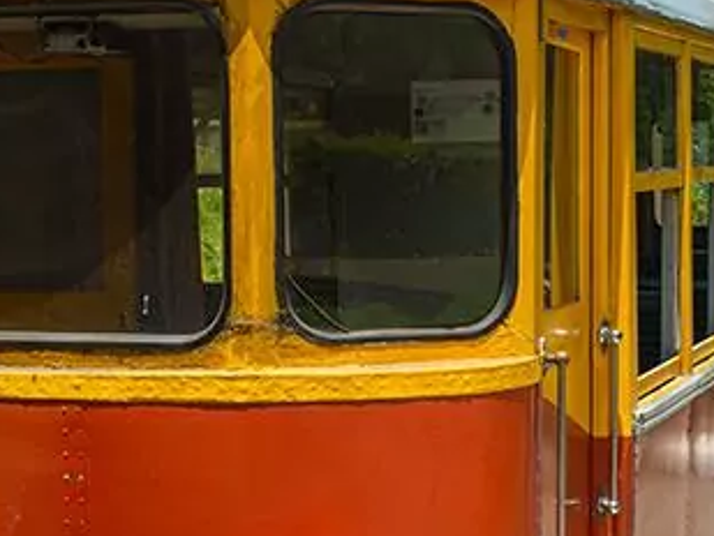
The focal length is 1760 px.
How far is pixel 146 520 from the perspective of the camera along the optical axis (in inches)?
144

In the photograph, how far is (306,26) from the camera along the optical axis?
3.64 metres

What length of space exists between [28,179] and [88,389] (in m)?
0.82

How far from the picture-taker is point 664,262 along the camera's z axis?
513 centimetres

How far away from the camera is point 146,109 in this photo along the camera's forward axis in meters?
4.15

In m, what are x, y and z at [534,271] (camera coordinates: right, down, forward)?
(0.39, 0.01, 3.83)

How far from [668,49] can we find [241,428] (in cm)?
196

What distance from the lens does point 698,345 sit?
18.1ft

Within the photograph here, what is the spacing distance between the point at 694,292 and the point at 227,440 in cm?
263

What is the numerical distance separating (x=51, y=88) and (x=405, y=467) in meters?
1.28

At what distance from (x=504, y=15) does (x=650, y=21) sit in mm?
1026

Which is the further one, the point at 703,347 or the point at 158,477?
the point at 703,347

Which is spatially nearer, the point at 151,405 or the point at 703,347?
the point at 151,405

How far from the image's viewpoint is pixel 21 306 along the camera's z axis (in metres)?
4.20

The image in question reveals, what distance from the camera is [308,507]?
3599 mm

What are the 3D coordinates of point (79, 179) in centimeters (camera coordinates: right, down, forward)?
(-65, -21, 428)

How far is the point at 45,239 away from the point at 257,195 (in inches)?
33.5

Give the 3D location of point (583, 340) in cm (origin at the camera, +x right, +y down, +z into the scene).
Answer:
(55, 18, 428)

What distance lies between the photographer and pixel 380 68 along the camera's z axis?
3739 mm

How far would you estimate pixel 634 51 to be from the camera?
14.9 ft

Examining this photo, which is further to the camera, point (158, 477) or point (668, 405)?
point (668, 405)
